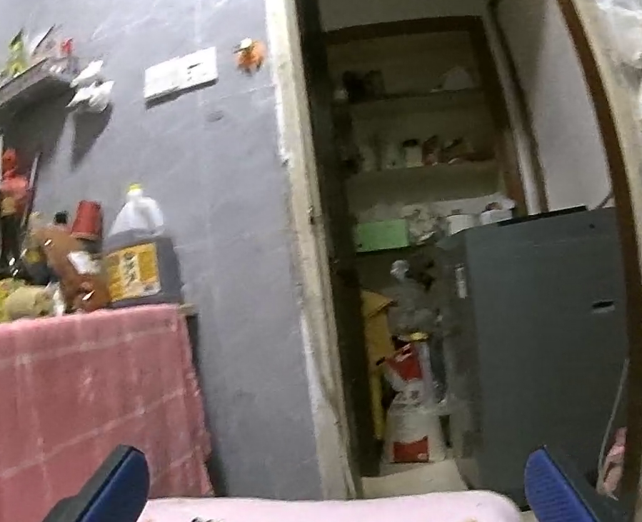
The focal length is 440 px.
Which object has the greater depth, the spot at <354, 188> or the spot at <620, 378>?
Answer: The spot at <354, 188>.
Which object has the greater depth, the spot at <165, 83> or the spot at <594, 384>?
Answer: The spot at <594, 384>.
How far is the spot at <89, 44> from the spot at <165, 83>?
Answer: 32.1 centimetres.
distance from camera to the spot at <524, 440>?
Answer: 106.0 centimetres.
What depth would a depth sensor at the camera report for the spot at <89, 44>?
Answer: 93.2 centimetres.
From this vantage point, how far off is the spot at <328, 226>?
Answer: 92.6 centimetres.
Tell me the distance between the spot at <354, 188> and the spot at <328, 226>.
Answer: 121.3 centimetres.
